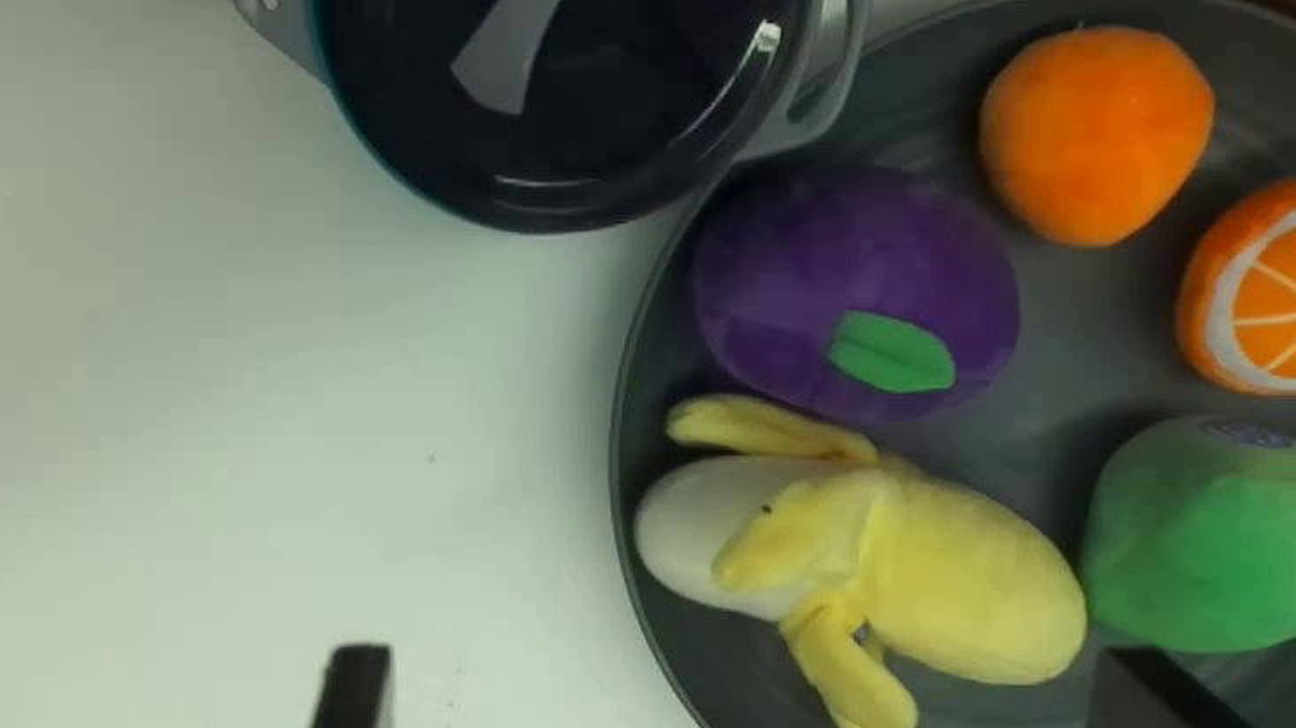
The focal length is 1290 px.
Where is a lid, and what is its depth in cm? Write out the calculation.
Pixel: (593, 50)
Edge pixels: (320, 60), (792, 60)
Size in the image = 792 - 320 = 472 px
Physical size ≈ 10.8 cm
Distance = focal length * physical size / size in the image = 1290 * 10.8 / 472 = 29.5 cm
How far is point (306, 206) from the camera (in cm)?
38.3
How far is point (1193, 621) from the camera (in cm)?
34.1
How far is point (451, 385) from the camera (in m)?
0.391
